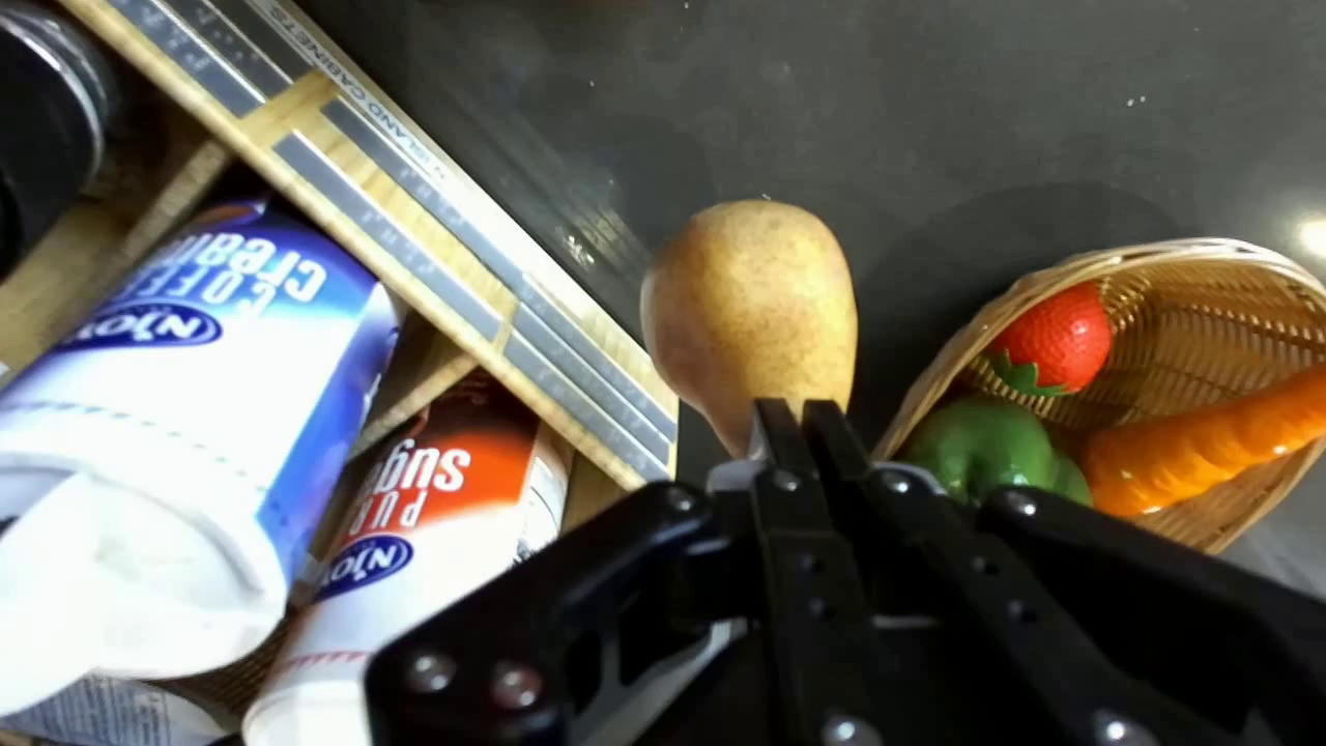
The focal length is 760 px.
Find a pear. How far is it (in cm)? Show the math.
Location: (748, 302)
Endpoints: (654, 365), (850, 274)
Span in pixels = sqrt((850 - 654)^2 + (365 - 274)^2) = 216 px
Physical span ≈ 5.6 cm
Depth = focal length * physical span / span in pixels = 760 * 5.6 / 216 = 19.7 cm
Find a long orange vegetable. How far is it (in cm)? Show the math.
Location: (1157, 459)
Endpoints: (1200, 407), (1222, 480)
Span in pixels = sqrt((1222 - 1200)^2 + (480 - 407)^2) = 76 px
Physical span ≈ 3.1 cm
Depth = focal length * physical span / span in pixels = 760 * 3.1 / 76 = 31.0 cm
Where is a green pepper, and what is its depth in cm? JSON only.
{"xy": [978, 443], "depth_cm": 31.7}
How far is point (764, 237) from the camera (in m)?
0.192
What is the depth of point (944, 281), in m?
0.332
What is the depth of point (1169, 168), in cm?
29.4
